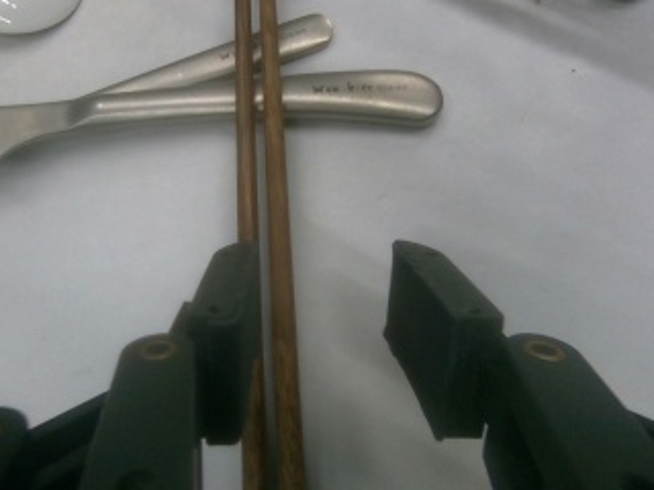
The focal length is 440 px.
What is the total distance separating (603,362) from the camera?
0.420 ft

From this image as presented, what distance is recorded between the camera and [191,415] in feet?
0.178

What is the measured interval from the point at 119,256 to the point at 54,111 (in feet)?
0.160

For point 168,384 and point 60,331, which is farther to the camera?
point 60,331

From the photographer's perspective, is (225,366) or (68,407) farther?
(68,407)

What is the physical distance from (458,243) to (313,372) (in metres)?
0.057

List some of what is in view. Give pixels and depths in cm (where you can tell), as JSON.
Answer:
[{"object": "steel knife", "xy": [158, 109], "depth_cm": 13.3}, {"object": "white ceramic spoon", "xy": [5, 11]}, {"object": "brown wooden chopsticks", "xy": [276, 168], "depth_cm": 13.1}]

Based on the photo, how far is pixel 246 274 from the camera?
8.4 cm

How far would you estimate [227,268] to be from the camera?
87mm

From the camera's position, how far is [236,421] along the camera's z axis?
7.3 cm

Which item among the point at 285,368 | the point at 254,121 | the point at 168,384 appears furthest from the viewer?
the point at 254,121

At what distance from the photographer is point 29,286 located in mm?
131

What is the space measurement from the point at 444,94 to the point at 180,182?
0.088 meters

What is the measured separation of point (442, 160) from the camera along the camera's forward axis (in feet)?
0.460

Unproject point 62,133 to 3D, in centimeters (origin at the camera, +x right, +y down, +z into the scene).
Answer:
(-8.2, -3.5, 13.0)

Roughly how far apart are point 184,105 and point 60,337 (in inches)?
3.22

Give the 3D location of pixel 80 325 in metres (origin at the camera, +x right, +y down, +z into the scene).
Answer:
(-0.076, 0.025, 0.129)

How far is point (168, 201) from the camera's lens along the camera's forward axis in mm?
138
